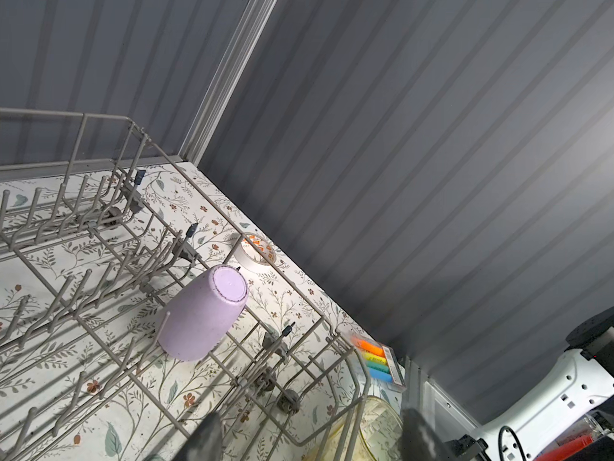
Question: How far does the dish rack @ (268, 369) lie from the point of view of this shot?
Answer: 45.9 cm.

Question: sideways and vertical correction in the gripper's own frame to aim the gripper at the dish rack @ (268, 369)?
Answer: 5.8 cm to the left / 26.6 cm down.

